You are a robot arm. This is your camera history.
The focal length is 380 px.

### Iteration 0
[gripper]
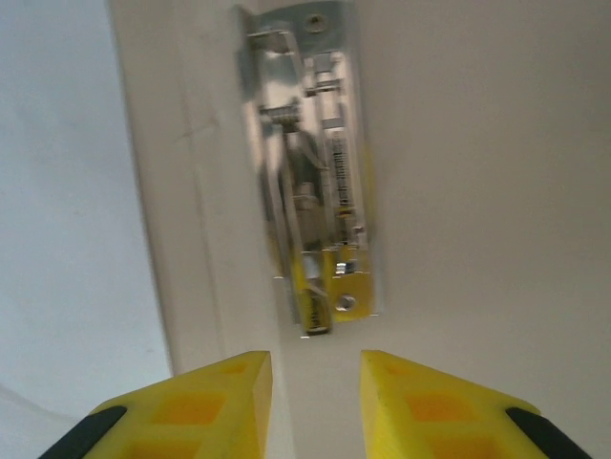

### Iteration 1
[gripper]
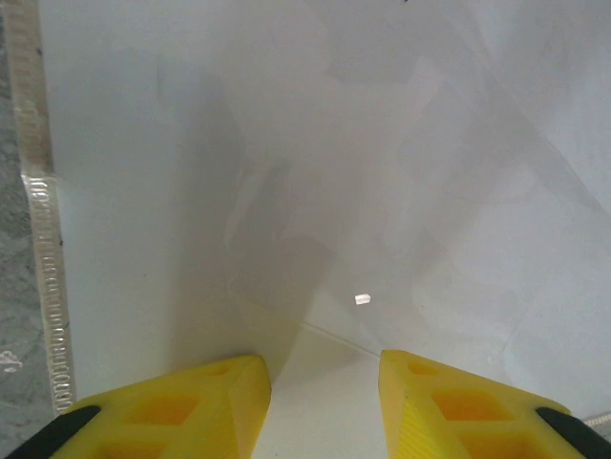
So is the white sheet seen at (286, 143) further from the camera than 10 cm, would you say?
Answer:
No
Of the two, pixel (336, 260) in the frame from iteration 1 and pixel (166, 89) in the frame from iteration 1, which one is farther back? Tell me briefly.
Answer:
Probably pixel (336, 260) in the frame from iteration 1.
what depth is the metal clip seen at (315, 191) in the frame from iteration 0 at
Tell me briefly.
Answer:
Maybe 12.2 cm.
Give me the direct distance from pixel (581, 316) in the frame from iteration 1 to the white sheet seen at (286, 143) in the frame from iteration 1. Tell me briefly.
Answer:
approx 12.9 cm
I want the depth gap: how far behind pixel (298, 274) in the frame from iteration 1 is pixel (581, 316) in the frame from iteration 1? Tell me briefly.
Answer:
Approximately 4.8 cm.
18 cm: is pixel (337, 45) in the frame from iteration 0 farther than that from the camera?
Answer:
No
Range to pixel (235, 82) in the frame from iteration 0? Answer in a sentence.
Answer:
I'd say 12.0 cm.
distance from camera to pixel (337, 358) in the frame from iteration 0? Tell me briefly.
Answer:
13.2 cm, roughly.
